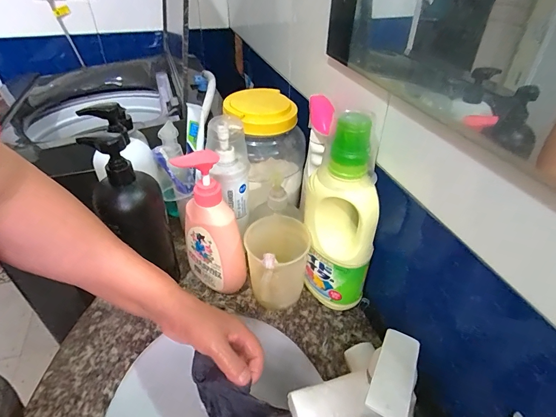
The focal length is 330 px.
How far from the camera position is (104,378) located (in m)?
0.40

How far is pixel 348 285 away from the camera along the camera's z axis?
451 millimetres

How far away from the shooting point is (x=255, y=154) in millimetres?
522

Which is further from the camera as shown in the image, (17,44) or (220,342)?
(17,44)

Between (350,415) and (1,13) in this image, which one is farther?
(1,13)

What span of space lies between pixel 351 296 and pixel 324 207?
0.461 feet

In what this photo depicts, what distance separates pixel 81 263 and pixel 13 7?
37.97 inches

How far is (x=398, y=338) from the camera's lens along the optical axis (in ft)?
1.17

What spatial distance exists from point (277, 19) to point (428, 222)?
0.92 metres

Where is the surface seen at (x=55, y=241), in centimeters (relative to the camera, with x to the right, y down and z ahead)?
(-22.5, 3.4, 33.1)

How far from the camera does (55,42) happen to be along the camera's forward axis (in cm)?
98.5

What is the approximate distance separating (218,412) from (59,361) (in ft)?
0.70

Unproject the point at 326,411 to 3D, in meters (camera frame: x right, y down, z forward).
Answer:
(0.050, 0.206, 0.342)

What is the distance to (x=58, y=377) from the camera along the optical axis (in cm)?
40.3

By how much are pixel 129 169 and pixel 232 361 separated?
250 mm

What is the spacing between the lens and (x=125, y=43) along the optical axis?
1032 millimetres

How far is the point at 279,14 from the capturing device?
1.02 m

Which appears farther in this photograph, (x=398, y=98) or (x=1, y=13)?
(x=1, y=13)

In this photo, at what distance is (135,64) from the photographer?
101.9 centimetres

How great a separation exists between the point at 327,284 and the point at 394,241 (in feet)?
0.38

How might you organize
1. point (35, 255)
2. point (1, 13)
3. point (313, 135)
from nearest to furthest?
point (35, 255) → point (313, 135) → point (1, 13)

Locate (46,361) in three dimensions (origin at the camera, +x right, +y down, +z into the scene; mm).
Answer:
(-806, 535, 1142)

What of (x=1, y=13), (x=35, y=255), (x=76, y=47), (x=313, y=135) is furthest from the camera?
(x=76, y=47)
